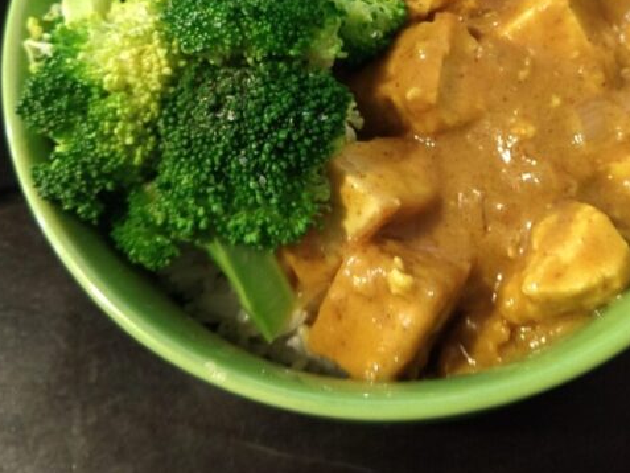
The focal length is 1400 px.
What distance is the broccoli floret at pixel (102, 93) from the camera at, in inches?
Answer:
~11.6 in.
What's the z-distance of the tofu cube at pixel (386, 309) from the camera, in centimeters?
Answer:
~28.5 cm.
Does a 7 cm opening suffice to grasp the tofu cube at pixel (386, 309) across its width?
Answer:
Yes.
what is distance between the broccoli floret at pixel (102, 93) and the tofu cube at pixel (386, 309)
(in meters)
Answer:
~0.075 m.
